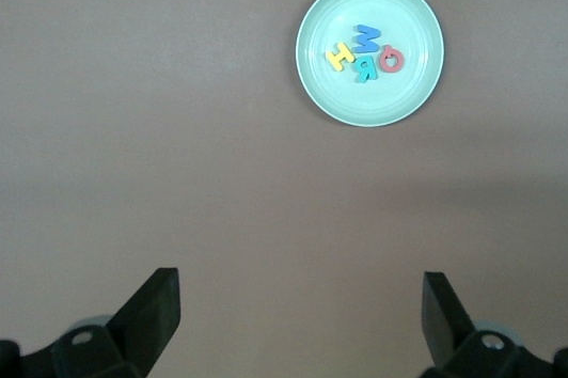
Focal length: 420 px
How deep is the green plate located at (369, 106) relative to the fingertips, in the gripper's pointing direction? 0.432 meters forward.
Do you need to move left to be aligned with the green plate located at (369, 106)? no
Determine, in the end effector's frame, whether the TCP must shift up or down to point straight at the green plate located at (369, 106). Up.
